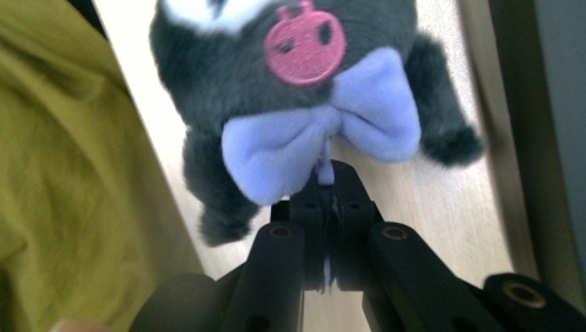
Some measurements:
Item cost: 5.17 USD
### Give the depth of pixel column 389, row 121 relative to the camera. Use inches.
~2.8 inches

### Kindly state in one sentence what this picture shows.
The picture shows a black gripper at the bow of a dark, furry plush toy resting on a light-coloured surface.

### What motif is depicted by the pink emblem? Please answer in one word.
Skull

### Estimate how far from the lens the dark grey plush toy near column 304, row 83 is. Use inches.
~2.7 inches

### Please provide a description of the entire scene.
A dark grey plush toy with a light purple bow and a pink skull emblem lies on a pale surface, with black gripper jaws closed near the bow. An olive-green fabric occupies the left side of the view, and a grey-green edge is visible on the right.

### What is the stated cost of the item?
The stated cost of the item is 5.17 USD.

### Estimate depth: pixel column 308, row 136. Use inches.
~2.9 inches

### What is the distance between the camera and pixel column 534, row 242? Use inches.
~4.7 inches

